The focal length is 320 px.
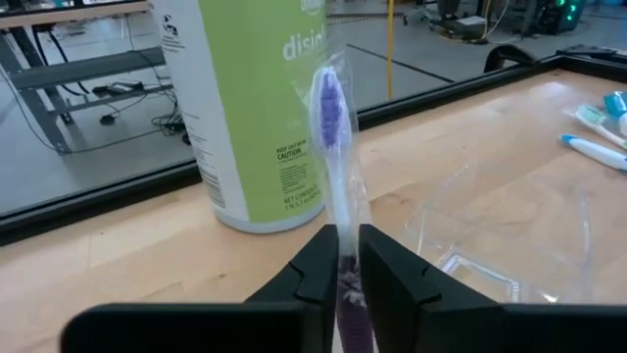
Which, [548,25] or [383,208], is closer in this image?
[383,208]

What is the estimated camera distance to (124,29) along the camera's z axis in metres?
3.460

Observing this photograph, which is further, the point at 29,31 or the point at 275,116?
the point at 29,31

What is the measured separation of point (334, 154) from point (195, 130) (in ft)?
0.477

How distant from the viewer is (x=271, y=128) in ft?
0.656

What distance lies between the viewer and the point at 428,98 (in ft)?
1.368

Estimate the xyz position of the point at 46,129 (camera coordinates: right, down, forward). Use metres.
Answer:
(-1.806, -0.333, 2.104)

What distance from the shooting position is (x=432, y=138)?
361 mm

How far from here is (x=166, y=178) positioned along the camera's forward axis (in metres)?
0.300

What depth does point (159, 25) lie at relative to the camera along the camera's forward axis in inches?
7.06

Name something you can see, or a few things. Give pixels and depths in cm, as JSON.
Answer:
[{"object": "purple-bristled toothbrush", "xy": [333, 157], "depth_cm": 10.3}, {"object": "container", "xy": [249, 98], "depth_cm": 18.6}, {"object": "cup", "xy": [514, 230], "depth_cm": 24.2}]

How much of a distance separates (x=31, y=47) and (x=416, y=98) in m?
2.940

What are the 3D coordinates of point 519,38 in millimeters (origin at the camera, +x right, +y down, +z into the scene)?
(2360, -1633, 3640)

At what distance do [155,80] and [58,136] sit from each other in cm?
78.1

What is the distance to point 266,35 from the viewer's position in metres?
0.169

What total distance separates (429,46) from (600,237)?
13.314ft

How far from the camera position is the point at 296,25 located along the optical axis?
0.575ft

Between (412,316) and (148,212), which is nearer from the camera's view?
(412,316)
